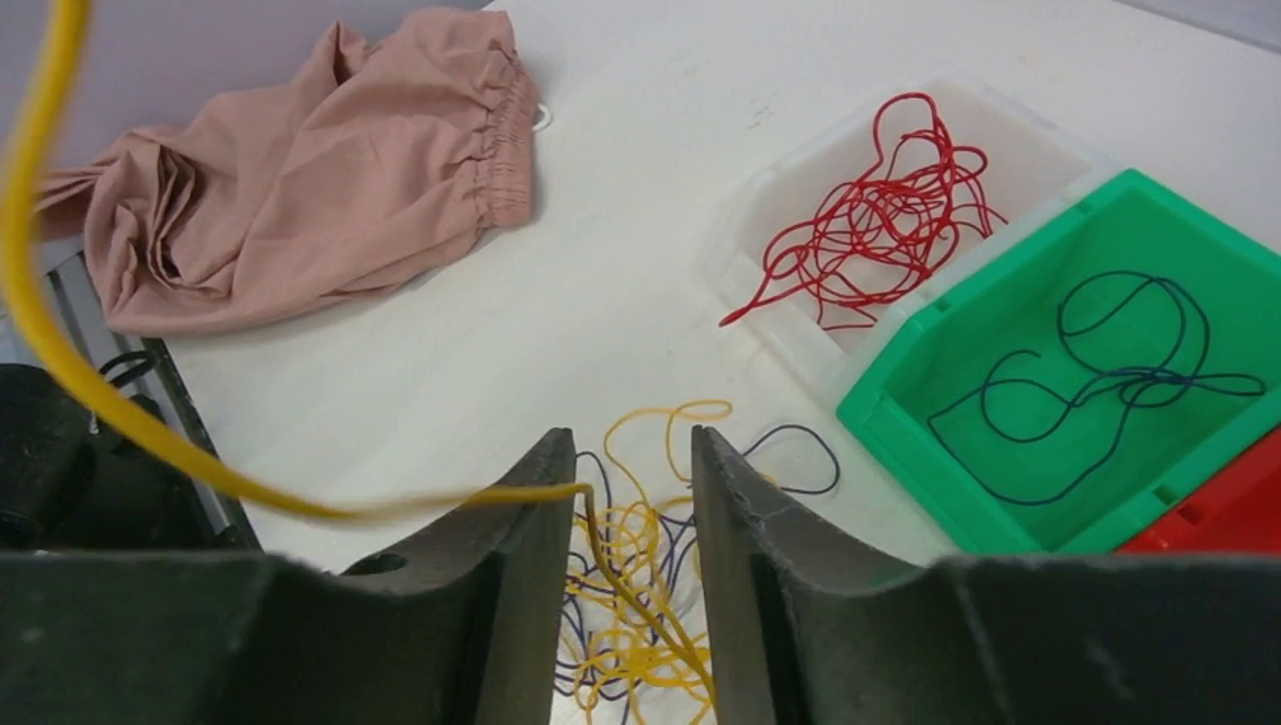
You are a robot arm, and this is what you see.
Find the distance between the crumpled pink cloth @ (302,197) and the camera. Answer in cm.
48.4 cm
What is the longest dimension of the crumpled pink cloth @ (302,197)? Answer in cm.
37.7 cm
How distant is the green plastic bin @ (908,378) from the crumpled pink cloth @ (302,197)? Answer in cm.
43.6 cm
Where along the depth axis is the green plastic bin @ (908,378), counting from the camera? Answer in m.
0.325 m
